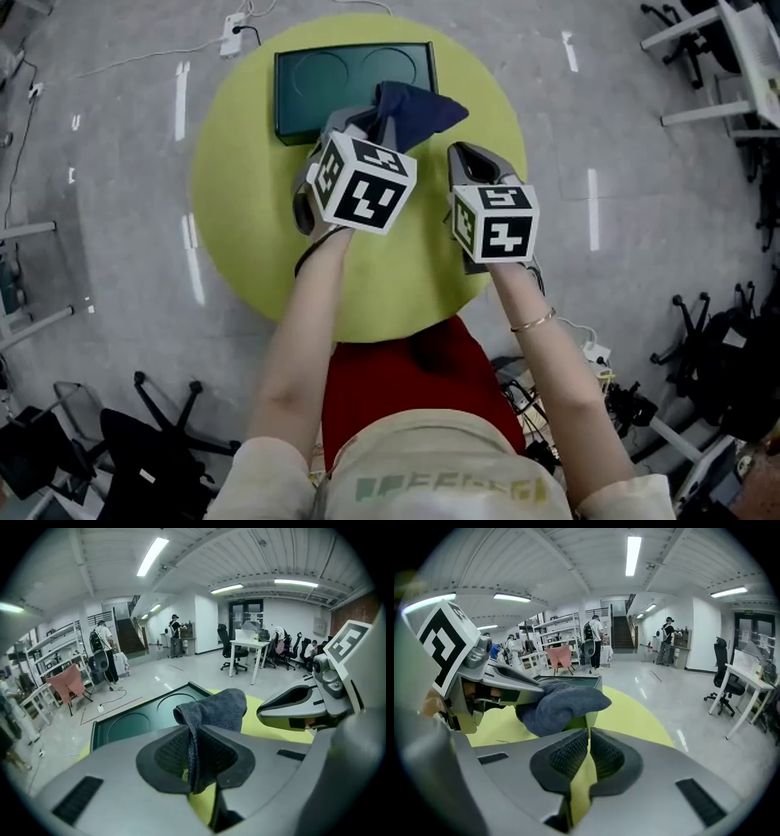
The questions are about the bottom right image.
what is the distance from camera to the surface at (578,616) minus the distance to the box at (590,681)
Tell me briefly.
Roughly 9.2 feet.
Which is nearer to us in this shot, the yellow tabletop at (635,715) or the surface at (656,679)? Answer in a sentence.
It's the yellow tabletop at (635,715).
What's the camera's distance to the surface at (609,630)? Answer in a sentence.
The depth is 15.6 feet.
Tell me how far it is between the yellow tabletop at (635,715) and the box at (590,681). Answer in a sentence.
My estimate is 0.5 feet.
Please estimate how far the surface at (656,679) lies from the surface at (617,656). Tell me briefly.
Roughly 6.8 feet.
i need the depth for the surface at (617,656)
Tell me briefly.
Maybe 11.9 feet.
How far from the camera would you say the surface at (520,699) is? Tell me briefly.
Depth: 0.4 feet.
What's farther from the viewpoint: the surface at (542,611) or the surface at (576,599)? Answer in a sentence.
The surface at (542,611) is more distant.
